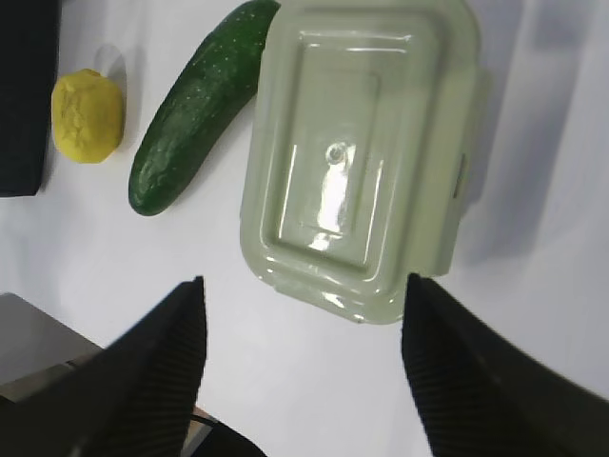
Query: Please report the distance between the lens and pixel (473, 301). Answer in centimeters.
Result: 24.5 centimeters
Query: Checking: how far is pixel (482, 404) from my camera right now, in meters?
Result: 0.073 meters
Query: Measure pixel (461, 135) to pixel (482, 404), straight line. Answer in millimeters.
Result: 132 millimeters
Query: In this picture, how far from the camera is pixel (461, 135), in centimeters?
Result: 18.6 centimeters
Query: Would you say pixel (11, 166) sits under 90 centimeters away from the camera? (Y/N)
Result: Y
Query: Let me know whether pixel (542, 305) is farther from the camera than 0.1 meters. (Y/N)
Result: Y
